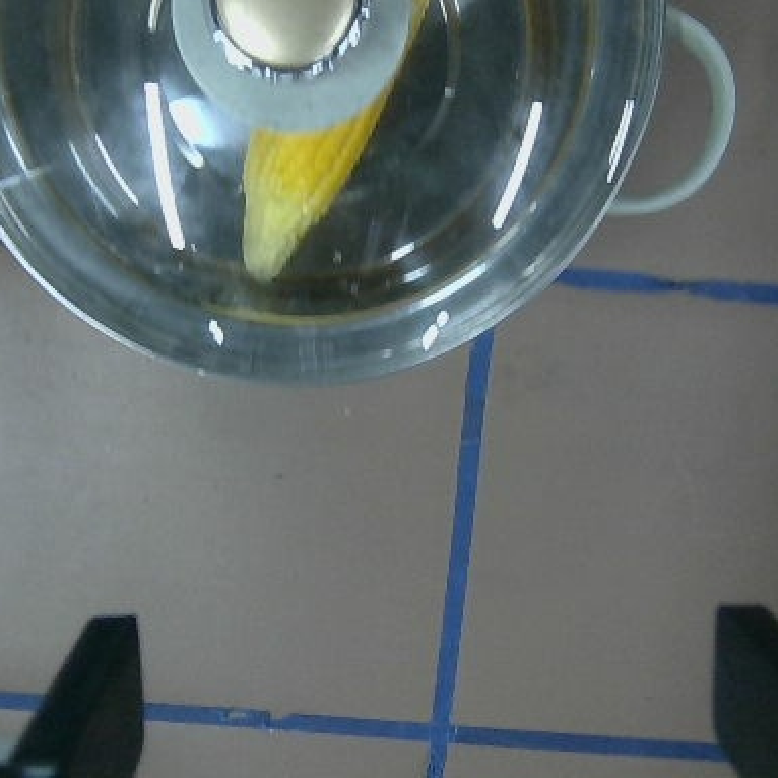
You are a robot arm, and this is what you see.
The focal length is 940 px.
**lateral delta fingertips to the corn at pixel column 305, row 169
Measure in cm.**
Approximately 3.0 cm to the left.

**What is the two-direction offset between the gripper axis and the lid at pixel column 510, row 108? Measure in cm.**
It's 5.3 cm to the right and 10.6 cm up in the gripper's frame.

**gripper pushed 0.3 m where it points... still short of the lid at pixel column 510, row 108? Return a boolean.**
false

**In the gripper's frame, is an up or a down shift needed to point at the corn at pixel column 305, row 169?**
Shift up.

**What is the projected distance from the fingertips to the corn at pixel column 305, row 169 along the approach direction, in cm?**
About 21.0 cm along the axis.

